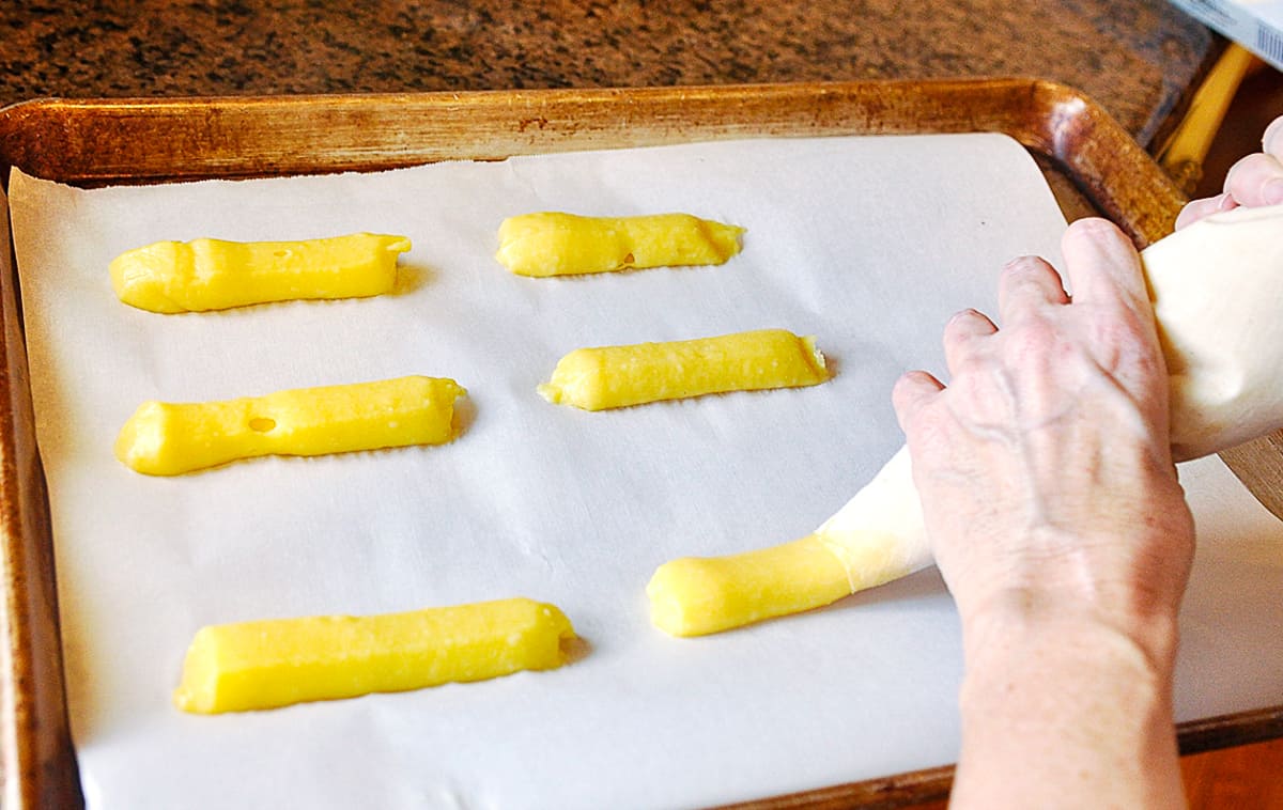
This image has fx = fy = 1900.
- Need the closer of the eclair dough log at (366, 655) and the point at (278, 133) to the camera.
- The eclair dough log at (366, 655) is closer to the camera.
- What's the camera depth reading for the point at (792, 461) (centimetres)?
- That's 65.5 centimetres.
- Give the depth of the point at (196, 370) relative to the camera. Answer in centimetres.
- The depth is 63.6 centimetres.
- In three-dimensional space, how far apart are the eclair dough log at (366, 655) and the point at (278, 133) (centimetres)?
- About 23.6 centimetres, straight-line.
- How far off is the point at (307, 345) from whoever took this picture (centimetres)?
- Close to 65.5 centimetres.
- how far apart the point at (196, 370) and the point at (307, 345)
Answer in centimetres.
- They're about 4.0 centimetres apart.
